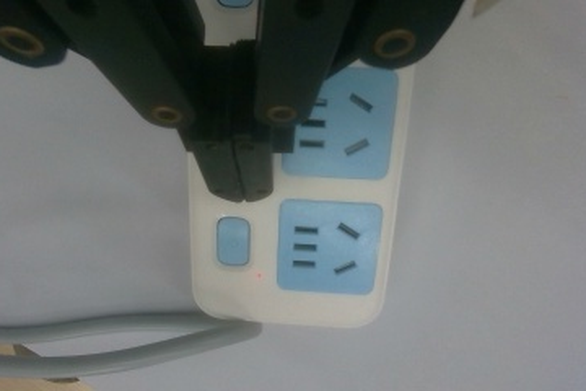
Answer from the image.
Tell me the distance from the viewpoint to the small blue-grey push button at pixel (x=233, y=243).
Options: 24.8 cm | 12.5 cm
12.5 cm
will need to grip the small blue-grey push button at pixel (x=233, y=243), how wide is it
1.2 cm
